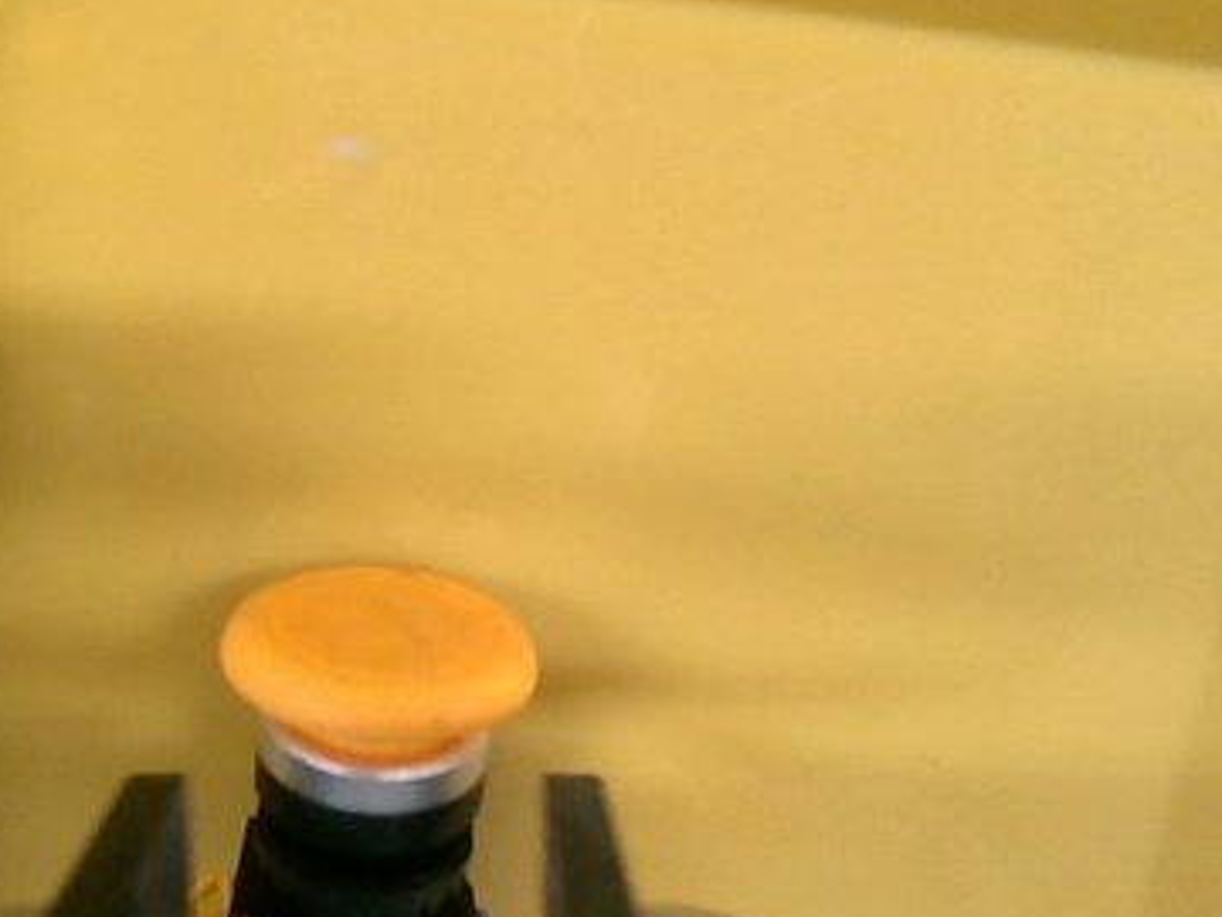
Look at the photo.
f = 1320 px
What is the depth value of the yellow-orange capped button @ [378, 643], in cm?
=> Depth: 16.1 cm.
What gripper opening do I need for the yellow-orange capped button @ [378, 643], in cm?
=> 3.9 cm or so.
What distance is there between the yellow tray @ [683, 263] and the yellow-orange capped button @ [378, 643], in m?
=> Estimated: 0.063 m.
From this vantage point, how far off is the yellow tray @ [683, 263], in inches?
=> I'd estimate 6.8 in.
